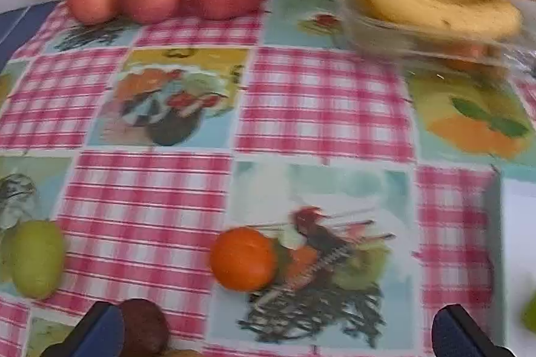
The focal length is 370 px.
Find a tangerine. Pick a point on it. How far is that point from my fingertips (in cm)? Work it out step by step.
Where the fingertips would meet: at (273, 291), depth ≈ 13.1 cm
Tangerine: at (243, 259), depth ≈ 18.7 cm
Ahead = object depth - fingertip depth = 18.7 - 13.1 = 5.6 cm
Right of the fingertips ≈ -1.6 cm
Down from the fingertips ≈ -0.2 cm
Straight-line distance = √(ahead² + right² + down²) = √(5.6² + (-1.6)² + (-0.2)²) = 5.8 cm
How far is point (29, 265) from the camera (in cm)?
18.1
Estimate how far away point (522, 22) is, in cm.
24.9
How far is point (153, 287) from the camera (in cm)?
20.7
